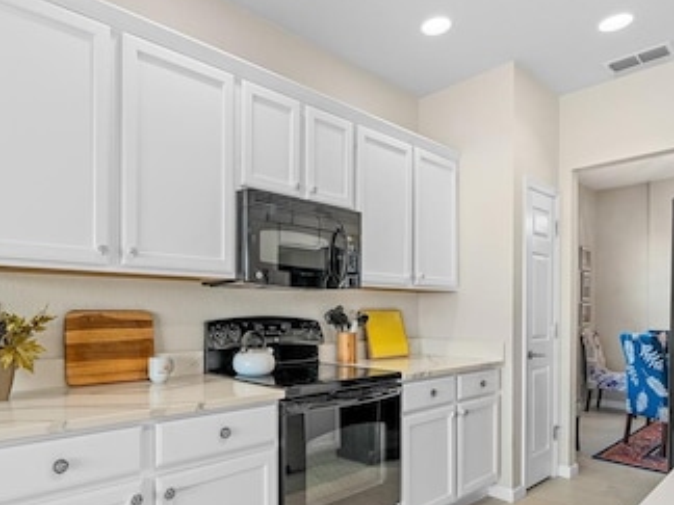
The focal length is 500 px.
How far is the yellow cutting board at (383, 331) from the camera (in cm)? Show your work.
Edges: (385, 309), (385, 359)
Physical span ≈ 32.5 cm
Apparent span = 359 - 309 = 50 px
Depth = focal length * physical span / apparent span = 500 * 32.5 / 50 = 325.0 cm
